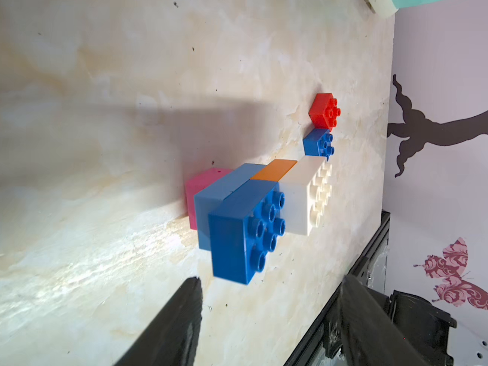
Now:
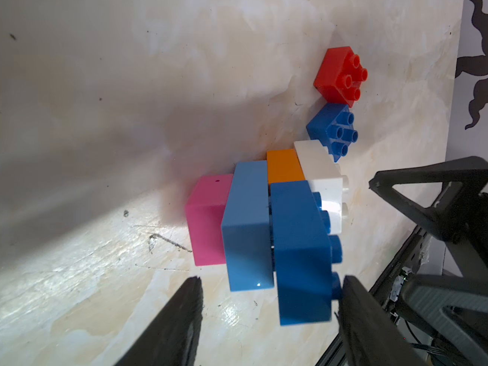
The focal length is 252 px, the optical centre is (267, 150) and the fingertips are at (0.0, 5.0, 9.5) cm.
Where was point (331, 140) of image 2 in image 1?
[319, 150]
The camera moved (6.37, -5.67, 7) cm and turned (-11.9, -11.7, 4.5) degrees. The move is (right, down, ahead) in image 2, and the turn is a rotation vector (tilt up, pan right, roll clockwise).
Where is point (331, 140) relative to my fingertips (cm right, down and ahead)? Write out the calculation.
Same point in image 1: (319, 150)
Lens distortion: small
Corrected for the turn = (319, 150) rotated by (11.9, 11.7, -4.5) degrees = (376, 88)
Disparity in y = 88 − 140 = -52 px
Pixels from centre = 88 − 150 = -62 px
Depth = (focal length × move down − pixels from centre × move ahead) / disparity = (252 × (-5.67) − (-62) × 7) / (-52) = (-1428.84 − (-434)) / (-52) = -994.84 / (-52) = 19.1 cm
Right of the camera = (x − centre x) × depth / focal length = (331 − 267) × 19.1 / 252 = 4.9 cm
Down from the camera = (y − centre y) × depth / focal length = (140 − 150) × 19.1 / 252 = -0.8 cm
From the fingertips = (right, down, depth) − fingertips = (4.9, -0.8, 19.1) − (0.0, 5.0, 9.5) = (4.9, -5.8, 9.6) cm
Between the fingers? no
